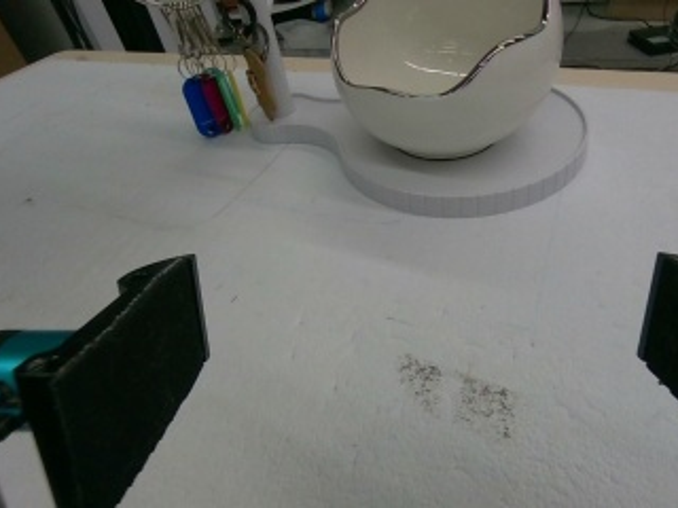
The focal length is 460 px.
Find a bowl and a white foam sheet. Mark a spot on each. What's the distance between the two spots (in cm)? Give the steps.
Bowl: pixel (445, 64), depth ≈ 31.7 cm
White foam sheet: pixel (424, 377), depth ≈ 19.6 cm
Offset across the image ≈ 18.6 cm
Depth offset = 31.7 − 19.6 = 12.1 cm
Distance = √(offset across the image² + depth offset²) = √(18.6² + 12.1²) = 22.2 cm
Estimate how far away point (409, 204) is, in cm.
27.4
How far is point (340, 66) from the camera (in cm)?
26.8
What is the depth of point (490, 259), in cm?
24.2
